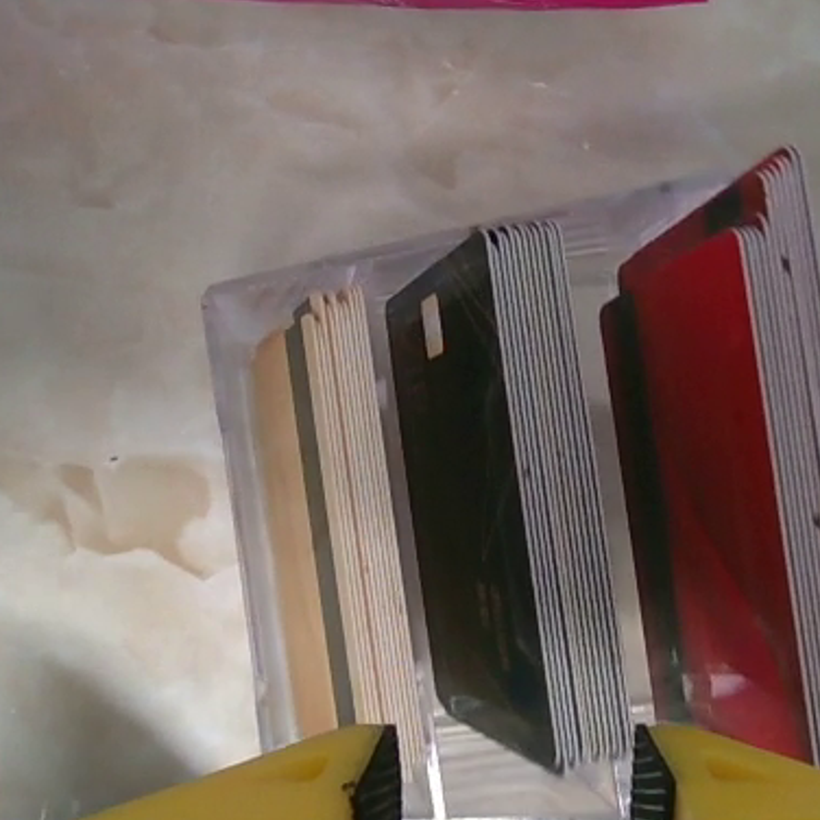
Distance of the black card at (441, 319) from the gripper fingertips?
Straight-line range from the fingertips to the black card at (441, 319): 80 millimetres.

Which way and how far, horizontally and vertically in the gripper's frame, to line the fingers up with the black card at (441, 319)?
The in-plane displacement from the gripper axis to the black card at (441, 319) amounts to 13 millimetres to the left and 27 millimetres up.

